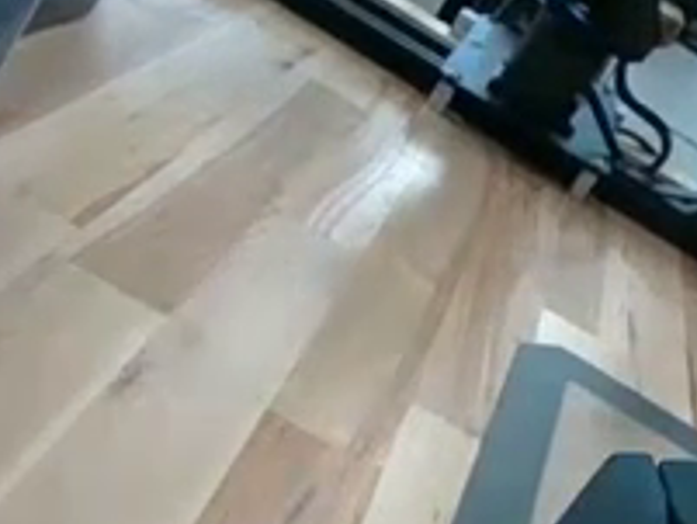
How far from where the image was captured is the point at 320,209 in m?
0.551

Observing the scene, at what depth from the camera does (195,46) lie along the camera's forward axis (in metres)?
0.650

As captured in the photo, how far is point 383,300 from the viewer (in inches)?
19.83

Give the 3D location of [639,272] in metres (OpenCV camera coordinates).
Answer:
(0.187, 0.006, 0.702)

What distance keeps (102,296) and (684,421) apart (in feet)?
0.965

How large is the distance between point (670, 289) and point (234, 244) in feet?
1.098

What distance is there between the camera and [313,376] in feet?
1.403

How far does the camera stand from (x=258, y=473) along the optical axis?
36.6 centimetres

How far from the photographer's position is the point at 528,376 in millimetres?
507

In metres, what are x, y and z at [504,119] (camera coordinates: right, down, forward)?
(0.107, -0.095, 0.756)

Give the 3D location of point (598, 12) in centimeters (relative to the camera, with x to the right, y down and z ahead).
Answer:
(15.9, -15.9, 70.5)

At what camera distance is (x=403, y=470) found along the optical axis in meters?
0.403

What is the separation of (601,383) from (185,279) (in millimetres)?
211

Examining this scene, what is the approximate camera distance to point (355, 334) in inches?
18.34

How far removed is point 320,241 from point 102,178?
0.100 metres

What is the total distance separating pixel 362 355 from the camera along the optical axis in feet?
1.495

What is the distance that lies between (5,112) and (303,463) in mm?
204

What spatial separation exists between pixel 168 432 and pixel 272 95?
1.040ft
